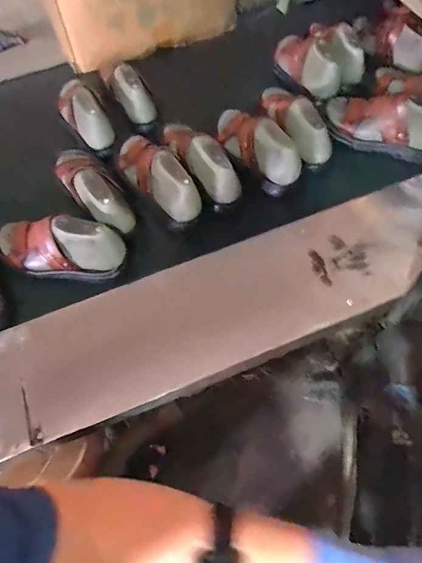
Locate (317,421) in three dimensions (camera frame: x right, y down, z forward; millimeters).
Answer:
(338, 443, 1241)

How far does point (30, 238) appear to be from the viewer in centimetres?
73.9

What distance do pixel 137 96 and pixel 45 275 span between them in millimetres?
444

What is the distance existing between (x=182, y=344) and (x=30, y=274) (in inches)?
15.08

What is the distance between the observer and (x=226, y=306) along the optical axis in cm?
94.7

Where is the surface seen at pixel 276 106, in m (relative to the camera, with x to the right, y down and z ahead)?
(0.154, -0.412, 0.925)

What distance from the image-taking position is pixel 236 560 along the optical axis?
263 mm

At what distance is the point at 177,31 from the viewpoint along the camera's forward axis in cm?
107.8

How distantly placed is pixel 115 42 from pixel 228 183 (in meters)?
0.575

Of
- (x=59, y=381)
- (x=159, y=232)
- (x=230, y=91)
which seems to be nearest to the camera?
(x=159, y=232)

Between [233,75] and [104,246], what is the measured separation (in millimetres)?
947

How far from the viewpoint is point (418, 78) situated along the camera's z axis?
0.875 m

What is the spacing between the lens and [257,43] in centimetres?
130.9

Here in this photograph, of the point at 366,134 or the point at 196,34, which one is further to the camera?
the point at 196,34

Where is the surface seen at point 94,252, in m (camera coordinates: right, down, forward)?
(-0.209, -0.052, 0.704)

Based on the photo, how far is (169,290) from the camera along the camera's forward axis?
0.830 meters

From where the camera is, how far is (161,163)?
2.518ft

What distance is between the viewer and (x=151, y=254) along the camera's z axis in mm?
774

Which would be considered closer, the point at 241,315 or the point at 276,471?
the point at 241,315

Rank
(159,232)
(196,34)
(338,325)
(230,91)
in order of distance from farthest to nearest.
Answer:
(230,91) → (196,34) → (159,232) → (338,325)

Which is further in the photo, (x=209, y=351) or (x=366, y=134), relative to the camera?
(x=209, y=351)

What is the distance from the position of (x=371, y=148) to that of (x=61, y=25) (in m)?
0.823

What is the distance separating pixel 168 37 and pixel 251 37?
0.345 m
